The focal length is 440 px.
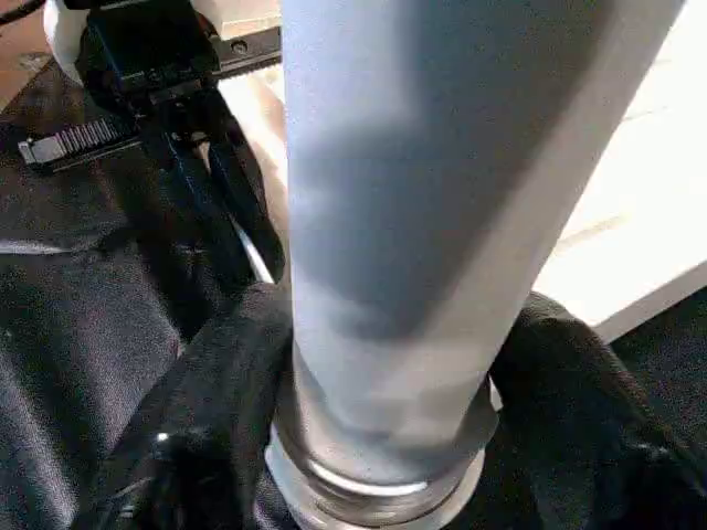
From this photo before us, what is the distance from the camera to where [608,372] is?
0.069 metres

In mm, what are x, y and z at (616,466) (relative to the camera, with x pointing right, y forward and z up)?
(37, 59, -27)

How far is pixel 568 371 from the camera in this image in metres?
0.071

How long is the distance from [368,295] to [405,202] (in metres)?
0.015

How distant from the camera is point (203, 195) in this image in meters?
0.174

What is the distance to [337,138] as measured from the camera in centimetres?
5.0

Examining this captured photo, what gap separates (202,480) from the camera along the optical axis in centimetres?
5.9

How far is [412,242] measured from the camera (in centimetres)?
5.4

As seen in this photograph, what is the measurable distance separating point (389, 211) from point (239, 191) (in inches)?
5.34

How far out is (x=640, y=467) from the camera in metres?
0.056

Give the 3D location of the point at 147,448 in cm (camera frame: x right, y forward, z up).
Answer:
(-2.6, 5.7, -2.3)

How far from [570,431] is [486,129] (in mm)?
50

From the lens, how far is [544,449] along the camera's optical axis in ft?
0.234

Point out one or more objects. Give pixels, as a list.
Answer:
- toothed black rack [67,142]
